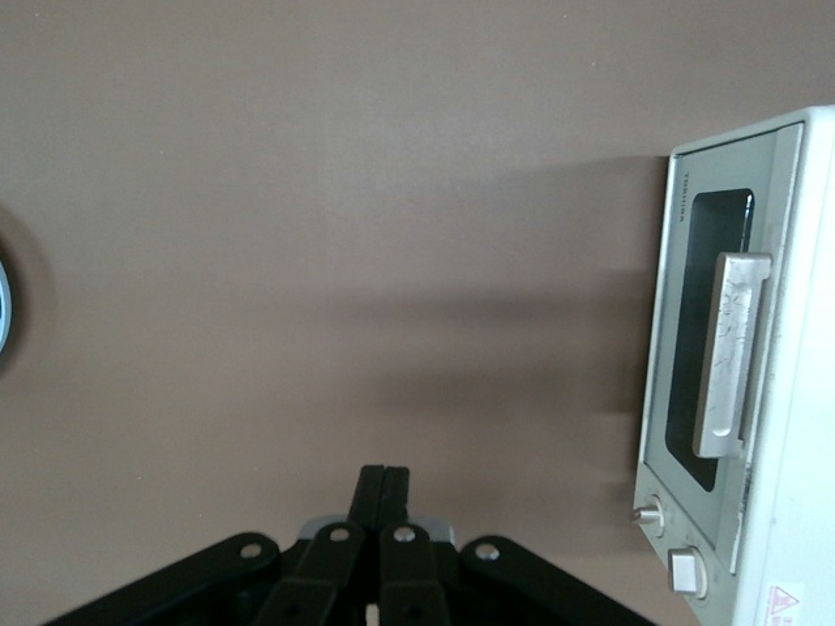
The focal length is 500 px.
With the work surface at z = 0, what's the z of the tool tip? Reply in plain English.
The drop is 357 mm.
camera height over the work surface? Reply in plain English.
It's 499 mm up.
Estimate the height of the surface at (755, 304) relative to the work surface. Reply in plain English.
It's 193 mm up.
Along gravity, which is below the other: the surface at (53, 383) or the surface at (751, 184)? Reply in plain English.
It's the surface at (53, 383).
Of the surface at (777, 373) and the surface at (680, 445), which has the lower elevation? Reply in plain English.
The surface at (680, 445) is lower.
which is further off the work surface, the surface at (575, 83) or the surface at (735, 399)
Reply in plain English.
The surface at (735, 399) is higher.
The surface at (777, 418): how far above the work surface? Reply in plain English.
It's 208 mm up.
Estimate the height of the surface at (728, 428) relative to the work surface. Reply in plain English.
Its height is 192 mm.
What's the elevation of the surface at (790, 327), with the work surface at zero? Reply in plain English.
It's 208 mm up.
